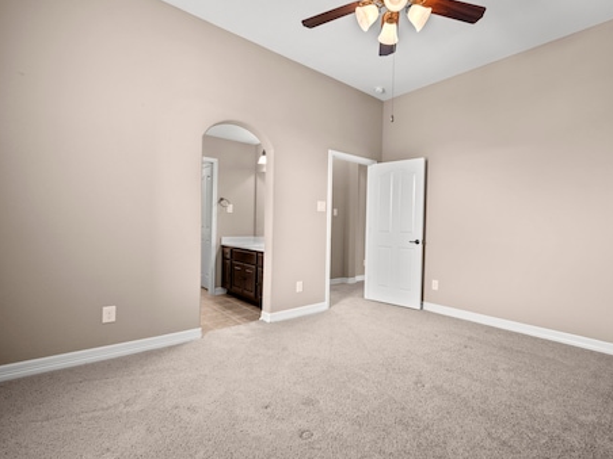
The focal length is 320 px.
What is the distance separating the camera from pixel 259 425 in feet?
5.94

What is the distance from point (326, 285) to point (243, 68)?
104 inches

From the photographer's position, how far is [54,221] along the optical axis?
2588 mm

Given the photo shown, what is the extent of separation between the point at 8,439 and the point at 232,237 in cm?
387

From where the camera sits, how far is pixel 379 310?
4063mm

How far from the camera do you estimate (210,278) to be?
17.1 ft

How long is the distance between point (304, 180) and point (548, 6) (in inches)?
111

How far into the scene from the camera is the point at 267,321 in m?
3.66

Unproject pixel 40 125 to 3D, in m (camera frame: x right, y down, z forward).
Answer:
(-1.84, -0.73, 2.54)

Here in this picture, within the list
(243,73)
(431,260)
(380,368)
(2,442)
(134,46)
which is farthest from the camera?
(431,260)

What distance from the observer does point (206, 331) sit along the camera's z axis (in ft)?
11.2

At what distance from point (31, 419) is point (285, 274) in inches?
90.2

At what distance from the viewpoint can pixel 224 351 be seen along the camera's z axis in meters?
2.89

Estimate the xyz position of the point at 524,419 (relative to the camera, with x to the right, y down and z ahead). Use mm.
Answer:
(1298, 1125, 1716)

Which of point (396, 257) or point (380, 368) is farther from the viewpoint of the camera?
point (396, 257)

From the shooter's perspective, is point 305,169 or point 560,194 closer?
point 560,194

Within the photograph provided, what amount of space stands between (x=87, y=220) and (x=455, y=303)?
12.6ft

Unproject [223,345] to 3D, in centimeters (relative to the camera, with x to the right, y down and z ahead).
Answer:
(-72, 107, 301)

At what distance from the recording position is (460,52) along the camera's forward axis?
331 centimetres

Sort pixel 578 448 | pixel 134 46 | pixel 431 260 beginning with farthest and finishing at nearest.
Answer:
1. pixel 431 260
2. pixel 134 46
3. pixel 578 448

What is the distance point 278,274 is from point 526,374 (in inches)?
101

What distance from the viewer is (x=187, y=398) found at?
213 cm

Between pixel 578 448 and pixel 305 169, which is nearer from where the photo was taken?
pixel 578 448
